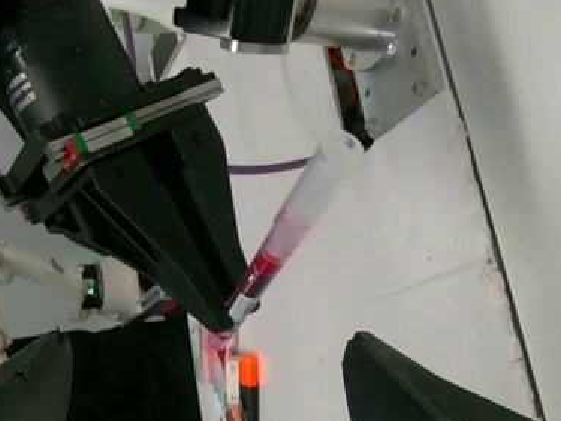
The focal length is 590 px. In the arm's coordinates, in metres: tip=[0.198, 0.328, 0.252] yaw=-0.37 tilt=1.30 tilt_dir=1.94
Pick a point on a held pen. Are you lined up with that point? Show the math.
Held pen: pixel (290, 228)
Spot straight below the gripper: right of the picture
Offset right in the picture ≈ -0.006 m
Offset up in the picture ≈ 0.029 m
Picture right, in the arm's axes = (cos(yaw), sin(yaw)) = (cos(-0.37), sin(-0.37)) = (0.932, -0.362)
Picture up, in the arm's axes = (-sin(yaw), cos(yaw)) = (0.362, 0.932)
Move = offset right × picture right + offset up × picture up = -0.006 × (0.932, -0.362) + 0.029 × (0.362, 0.932) = (0.005, 0.029) m
Goal = tip + move = (0.198, 0.328) + (0.005, 0.029) = (0.203, 0.357) m
Length of the move = √(0.005² + 0.029²) = 0.029 m
Lined up (within 0.02 m)? 0.029 ≥ 0.02, so no
